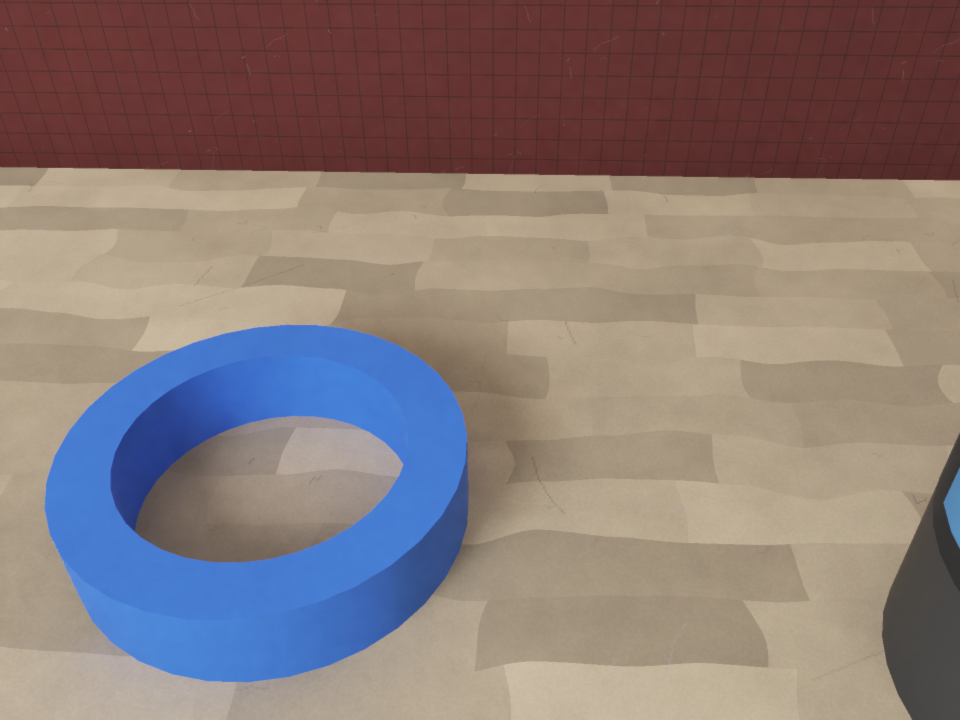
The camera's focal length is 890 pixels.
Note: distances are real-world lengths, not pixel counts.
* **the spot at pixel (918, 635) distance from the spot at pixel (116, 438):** 20 centimeters
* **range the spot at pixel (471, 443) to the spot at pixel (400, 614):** 7 centimeters
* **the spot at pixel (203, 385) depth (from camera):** 26 centimeters
